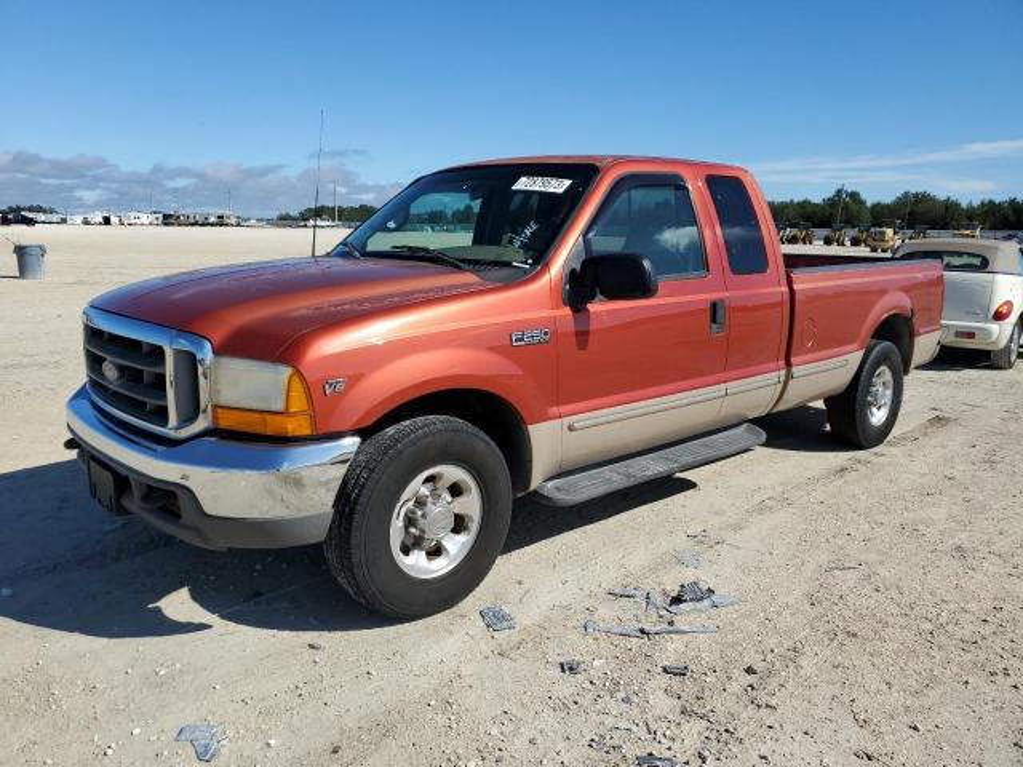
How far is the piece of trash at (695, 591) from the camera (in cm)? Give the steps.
Opposite edges: (669, 600), (715, 593)
True size ≈ 21.6 cm
Size in pixels = √((715 − 669)² + (600 − 593)²) = 47 px
Focal length ≈ 840 px
Distance = focal length × true size ÷ size in pixels = 840 × 21.6 ÷ 47 = 386.0 cm
